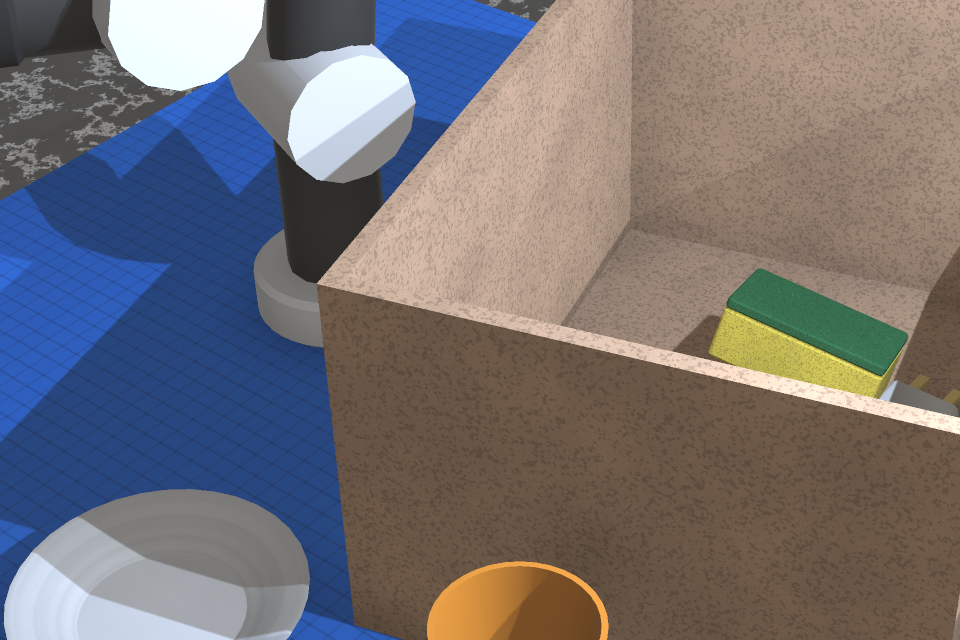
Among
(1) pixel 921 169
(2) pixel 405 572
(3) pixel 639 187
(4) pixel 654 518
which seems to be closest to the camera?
(4) pixel 654 518

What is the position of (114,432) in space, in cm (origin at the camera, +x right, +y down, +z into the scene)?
(-21.6, 6.7, 111.8)

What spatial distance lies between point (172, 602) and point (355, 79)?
1.018 feet

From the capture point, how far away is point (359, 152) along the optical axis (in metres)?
1.103

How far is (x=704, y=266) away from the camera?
48.20 inches

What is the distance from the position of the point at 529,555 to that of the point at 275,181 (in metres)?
0.509

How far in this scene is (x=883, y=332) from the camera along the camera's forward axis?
3.528ft

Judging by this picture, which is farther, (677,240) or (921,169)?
(677,240)

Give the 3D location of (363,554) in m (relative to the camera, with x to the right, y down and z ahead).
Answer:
(-0.059, 0.118, 0.949)

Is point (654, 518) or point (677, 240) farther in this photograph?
point (677, 240)

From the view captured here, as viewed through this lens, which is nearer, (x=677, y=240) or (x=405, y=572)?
(x=405, y=572)

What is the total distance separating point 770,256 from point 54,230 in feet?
1.591

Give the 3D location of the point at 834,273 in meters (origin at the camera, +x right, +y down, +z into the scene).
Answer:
(0.228, -0.030, 1.213)

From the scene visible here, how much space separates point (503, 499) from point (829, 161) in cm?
39.5

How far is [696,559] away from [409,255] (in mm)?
203

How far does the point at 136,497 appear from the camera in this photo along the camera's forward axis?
1.041 meters

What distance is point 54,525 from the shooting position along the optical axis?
1055mm

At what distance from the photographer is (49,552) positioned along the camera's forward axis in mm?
1012

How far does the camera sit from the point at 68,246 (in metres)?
1.276

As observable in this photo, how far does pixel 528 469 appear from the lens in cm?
86.6

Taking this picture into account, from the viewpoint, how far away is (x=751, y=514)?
0.825 m

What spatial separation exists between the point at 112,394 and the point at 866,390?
0.449 metres

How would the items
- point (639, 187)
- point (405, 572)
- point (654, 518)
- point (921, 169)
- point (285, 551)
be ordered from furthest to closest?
point (639, 187) > point (921, 169) > point (285, 551) > point (405, 572) > point (654, 518)
